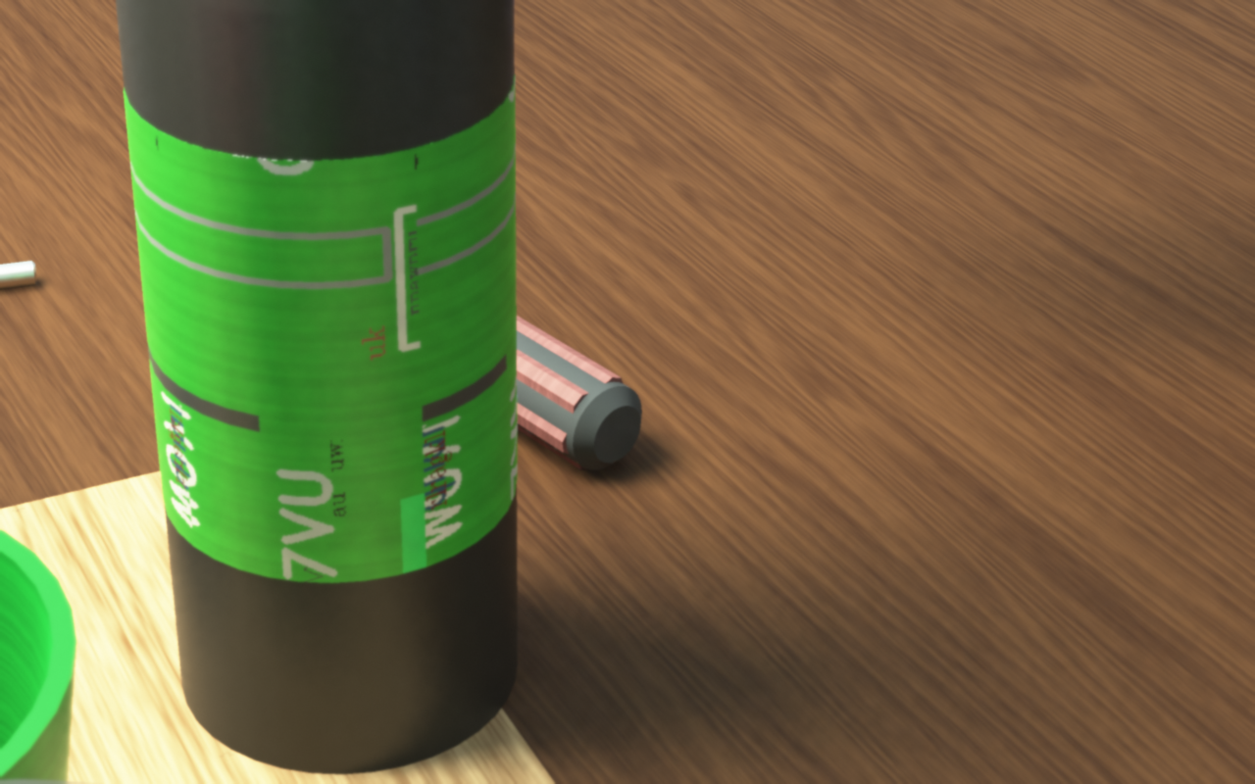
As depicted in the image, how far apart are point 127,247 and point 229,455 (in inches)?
7.97

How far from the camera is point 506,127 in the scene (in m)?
0.38

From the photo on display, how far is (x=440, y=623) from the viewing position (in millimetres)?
405

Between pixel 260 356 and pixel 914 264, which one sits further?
pixel 914 264

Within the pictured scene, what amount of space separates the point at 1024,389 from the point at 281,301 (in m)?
0.21

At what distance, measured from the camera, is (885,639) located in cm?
45.0

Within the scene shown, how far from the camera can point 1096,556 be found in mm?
474

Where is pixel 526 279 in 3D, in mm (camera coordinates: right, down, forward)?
(-23, -26, 564)

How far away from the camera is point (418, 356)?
14.81 inches

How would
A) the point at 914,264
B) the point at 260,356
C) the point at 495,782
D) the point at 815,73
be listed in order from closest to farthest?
the point at 260,356 → the point at 495,782 → the point at 914,264 → the point at 815,73

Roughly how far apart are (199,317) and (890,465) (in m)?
0.18

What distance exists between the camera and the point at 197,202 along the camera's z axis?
0.36 metres

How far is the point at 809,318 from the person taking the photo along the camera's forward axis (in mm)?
551

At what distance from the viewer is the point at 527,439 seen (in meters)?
0.51

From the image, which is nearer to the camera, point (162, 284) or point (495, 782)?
point (162, 284)

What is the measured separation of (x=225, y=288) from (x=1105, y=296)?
25.9cm

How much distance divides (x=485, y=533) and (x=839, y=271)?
0.19 meters

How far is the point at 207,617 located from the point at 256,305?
0.216 feet

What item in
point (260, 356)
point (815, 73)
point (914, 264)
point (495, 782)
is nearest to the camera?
point (260, 356)

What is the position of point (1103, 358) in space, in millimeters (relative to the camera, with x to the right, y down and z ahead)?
(105, -7, 539)

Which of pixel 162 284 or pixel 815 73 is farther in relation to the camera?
pixel 815 73

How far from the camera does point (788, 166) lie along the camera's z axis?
61.7 centimetres

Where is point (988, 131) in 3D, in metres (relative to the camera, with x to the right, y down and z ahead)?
(0.094, -0.068, 0.637)
